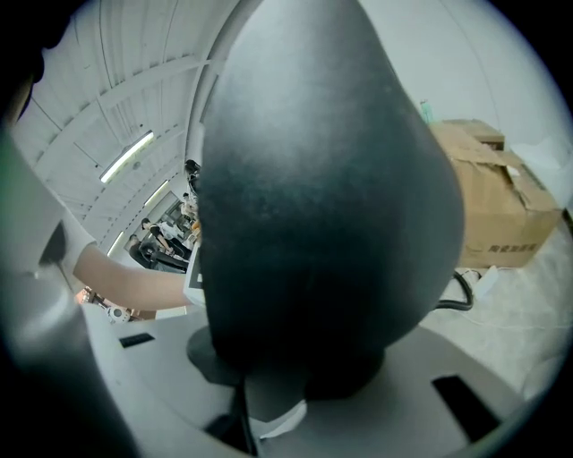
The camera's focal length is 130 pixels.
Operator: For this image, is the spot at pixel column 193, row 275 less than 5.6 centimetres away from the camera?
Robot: nope
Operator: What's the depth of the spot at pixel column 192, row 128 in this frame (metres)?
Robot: about 2.424 metres
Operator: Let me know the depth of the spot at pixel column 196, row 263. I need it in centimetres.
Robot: about 14.5 centimetres
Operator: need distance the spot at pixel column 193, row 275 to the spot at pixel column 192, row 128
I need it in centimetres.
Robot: about 410.5 centimetres
